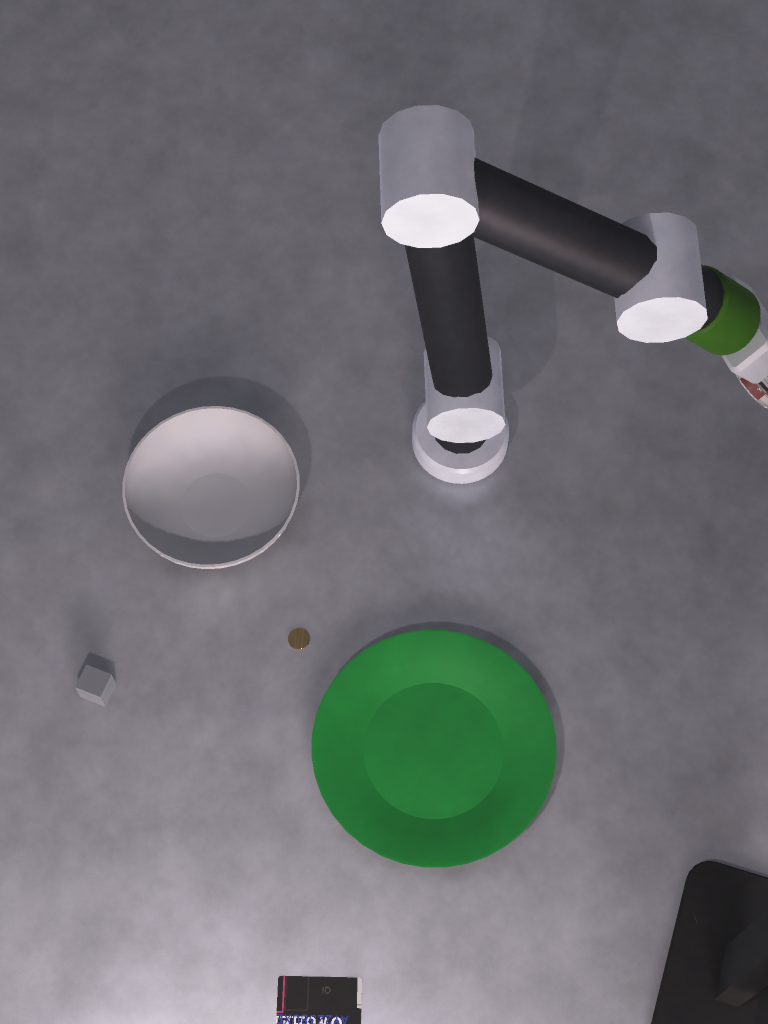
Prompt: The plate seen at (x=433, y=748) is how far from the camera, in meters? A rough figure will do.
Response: 1.8 m

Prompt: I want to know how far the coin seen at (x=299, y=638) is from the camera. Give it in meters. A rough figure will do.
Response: 1.9 m

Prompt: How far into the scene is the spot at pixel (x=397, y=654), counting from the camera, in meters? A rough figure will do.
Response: 1.9 m

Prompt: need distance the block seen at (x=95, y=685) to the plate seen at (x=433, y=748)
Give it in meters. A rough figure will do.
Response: 0.4 m

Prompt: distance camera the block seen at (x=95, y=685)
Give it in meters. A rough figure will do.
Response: 1.8 m

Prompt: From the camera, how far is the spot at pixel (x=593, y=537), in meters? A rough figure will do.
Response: 1.9 m

